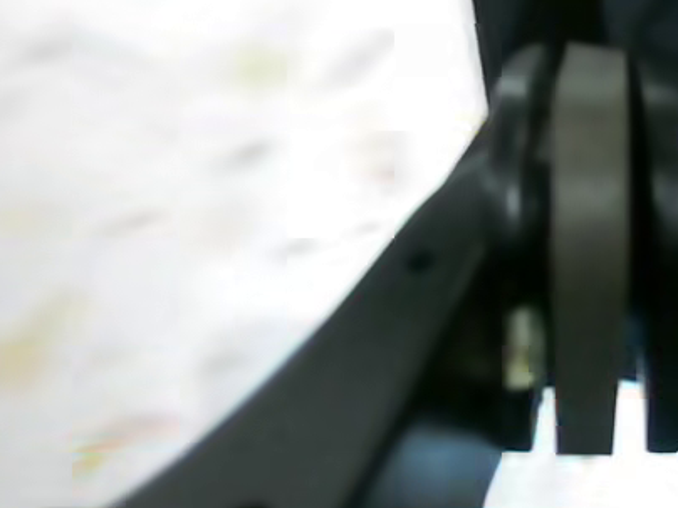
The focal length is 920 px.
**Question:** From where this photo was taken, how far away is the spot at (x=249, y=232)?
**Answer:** 20.7 centimetres

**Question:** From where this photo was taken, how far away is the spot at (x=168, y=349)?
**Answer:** 21.2 centimetres

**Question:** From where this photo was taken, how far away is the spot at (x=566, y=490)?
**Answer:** 19.3 centimetres

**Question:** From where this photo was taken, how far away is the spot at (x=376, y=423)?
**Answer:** 6.7 centimetres

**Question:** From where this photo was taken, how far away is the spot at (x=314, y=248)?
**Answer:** 20.5 centimetres

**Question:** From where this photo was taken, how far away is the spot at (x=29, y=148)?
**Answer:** 21.4 centimetres

